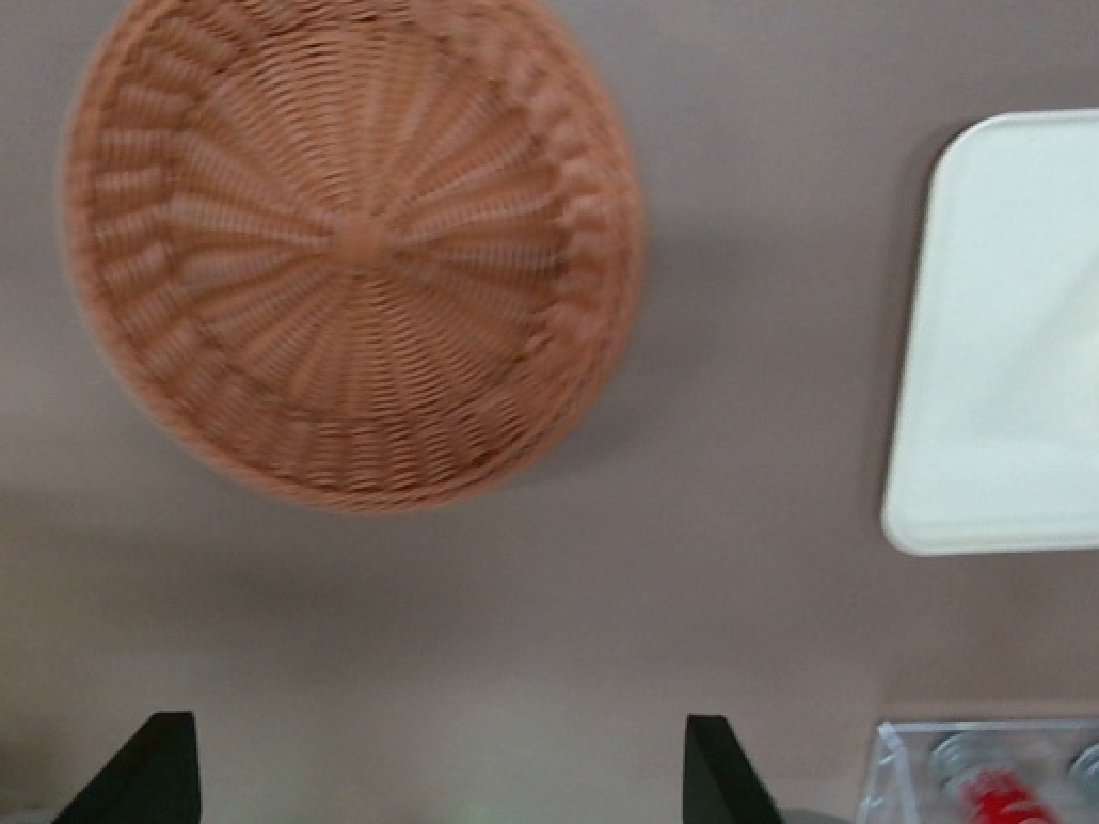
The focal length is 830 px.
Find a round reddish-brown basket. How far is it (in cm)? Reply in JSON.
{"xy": [355, 199], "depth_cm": 45.1}
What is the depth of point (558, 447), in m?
0.52
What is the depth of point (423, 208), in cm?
45.3
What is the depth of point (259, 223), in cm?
45.9
